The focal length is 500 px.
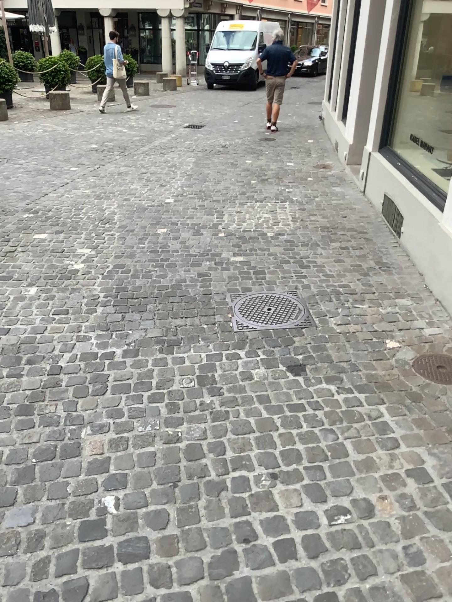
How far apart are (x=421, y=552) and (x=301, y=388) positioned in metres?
0.97

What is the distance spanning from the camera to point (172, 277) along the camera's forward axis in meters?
3.72

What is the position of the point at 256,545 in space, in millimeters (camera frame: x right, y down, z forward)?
(108, 860, 1709)

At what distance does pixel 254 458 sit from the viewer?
6.81 ft

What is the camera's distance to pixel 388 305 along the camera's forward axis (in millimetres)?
3305

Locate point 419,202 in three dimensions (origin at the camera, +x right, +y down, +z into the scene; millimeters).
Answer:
(1518, -722, 3908)

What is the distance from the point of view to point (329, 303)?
3350 millimetres

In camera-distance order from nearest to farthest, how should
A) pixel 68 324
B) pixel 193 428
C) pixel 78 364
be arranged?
pixel 193 428
pixel 78 364
pixel 68 324

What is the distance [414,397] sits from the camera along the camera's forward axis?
245 cm

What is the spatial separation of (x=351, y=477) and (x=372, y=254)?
2470mm

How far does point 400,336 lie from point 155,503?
178cm

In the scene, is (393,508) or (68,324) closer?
(393,508)

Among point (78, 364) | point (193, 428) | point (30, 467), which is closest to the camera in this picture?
point (30, 467)

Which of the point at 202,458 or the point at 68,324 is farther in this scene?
the point at 68,324

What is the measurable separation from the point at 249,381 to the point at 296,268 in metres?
1.51

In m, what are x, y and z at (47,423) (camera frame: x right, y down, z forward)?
(-0.81, 0.59, 2.27)

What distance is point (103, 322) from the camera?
3.13m

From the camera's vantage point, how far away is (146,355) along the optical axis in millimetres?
2797

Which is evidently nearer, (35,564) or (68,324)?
(35,564)

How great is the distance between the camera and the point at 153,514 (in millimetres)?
1824

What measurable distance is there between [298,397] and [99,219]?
125 inches

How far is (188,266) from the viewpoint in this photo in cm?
392

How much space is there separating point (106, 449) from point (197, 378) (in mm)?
632
